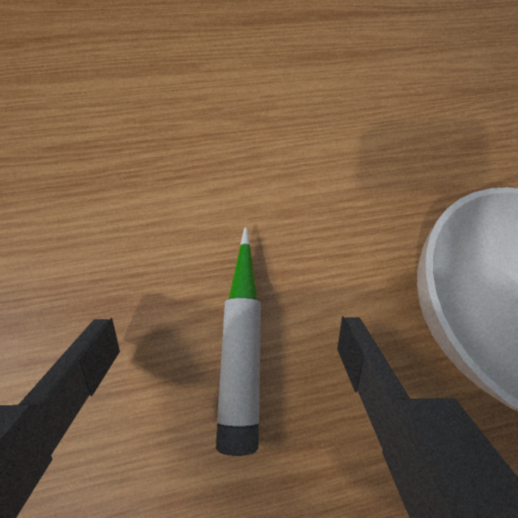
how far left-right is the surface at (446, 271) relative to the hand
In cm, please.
right by 11.9
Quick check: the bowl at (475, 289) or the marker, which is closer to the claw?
marker
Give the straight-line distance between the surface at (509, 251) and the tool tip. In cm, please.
16.0
